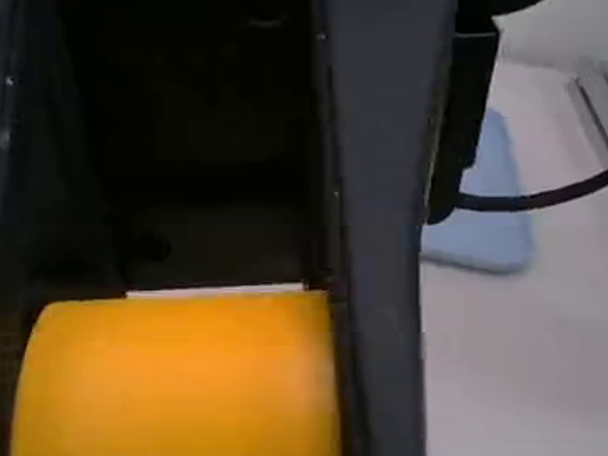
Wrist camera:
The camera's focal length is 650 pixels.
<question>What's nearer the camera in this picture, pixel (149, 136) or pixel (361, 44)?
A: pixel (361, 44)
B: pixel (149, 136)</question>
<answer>A</answer>
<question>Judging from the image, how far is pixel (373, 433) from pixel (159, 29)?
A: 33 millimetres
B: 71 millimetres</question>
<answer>B</answer>
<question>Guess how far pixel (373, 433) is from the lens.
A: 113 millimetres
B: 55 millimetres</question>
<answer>B</answer>
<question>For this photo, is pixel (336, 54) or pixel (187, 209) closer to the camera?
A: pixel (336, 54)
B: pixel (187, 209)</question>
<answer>A</answer>
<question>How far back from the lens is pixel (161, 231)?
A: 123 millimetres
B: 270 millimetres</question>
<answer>A</answer>
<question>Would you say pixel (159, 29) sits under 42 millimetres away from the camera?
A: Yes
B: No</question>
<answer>B</answer>
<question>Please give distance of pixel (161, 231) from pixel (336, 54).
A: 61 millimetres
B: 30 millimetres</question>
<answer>A</answer>
